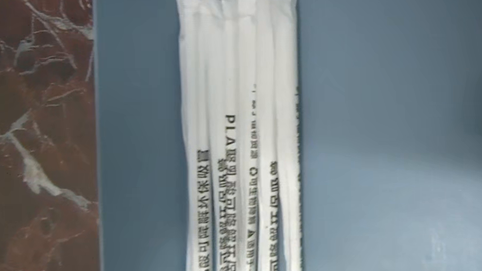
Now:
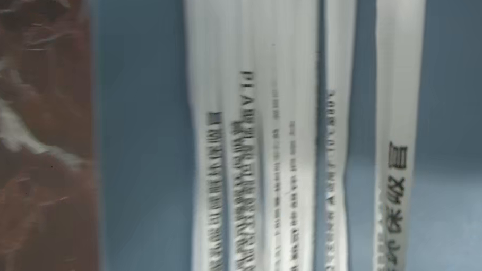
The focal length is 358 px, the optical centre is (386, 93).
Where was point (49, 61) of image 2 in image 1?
[62, 115]
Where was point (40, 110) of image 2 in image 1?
[56, 158]
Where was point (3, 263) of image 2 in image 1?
out of view
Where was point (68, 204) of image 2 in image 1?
[80, 241]
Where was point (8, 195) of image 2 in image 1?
[32, 233]
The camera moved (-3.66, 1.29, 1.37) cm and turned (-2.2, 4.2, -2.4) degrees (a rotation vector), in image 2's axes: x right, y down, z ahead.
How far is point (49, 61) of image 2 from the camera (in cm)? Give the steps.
Match in image 1: (62, 115)
Lens distortion: small
With the camera's turn undone = (62, 115) rotated by (2.2, -4.2, 2.4) degrees = (11, 87)
Parallax in x = 11 − 49 = -38 px
Pixels from centre = 11 − 386 = -375 px
Depth = (focal length × move right − pixels from centre × move ahead) / parallax = (358 × (-3.66) − (-375) × 1.37) / (-38) = (-1310.28 − (-513.75)) / (-38) = -796.53 / (-38) = 21.0 cm
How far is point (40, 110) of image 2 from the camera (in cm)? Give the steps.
Match in image 1: (56, 158)
Lens distortion: small
With the camera's turn undone = (56, 158) rotated by (2.2, -4.2, 2.4) degrees = (4, 133)
Parallax in x = 4 − 40 = -36 px
Pixels from centre = 4 − 386 = -382 px
Depth = (focal length × move right − pixels from centre × move ahead) / parallax = (358 × (-3.66) − (-382) × 1.37) / (-36) = (-1310.28 − (-523.34)) / (-36) = -786.94 / (-36) = 21.9 cm
